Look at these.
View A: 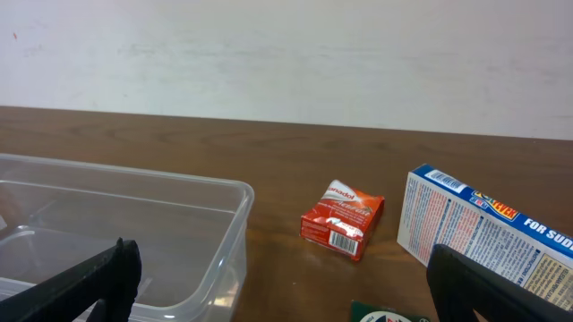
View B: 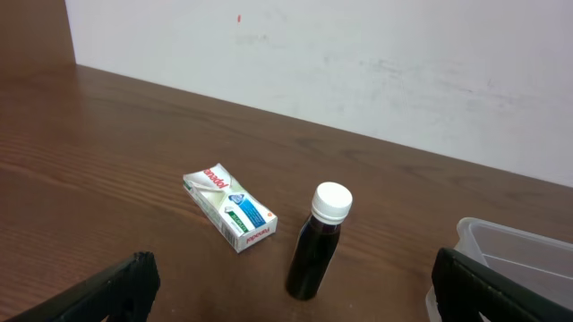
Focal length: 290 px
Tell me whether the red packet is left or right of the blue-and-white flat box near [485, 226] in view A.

left

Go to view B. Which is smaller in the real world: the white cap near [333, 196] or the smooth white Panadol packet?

the white cap

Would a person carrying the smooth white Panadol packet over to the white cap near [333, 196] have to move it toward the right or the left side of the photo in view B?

right

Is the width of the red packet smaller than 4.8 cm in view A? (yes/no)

no

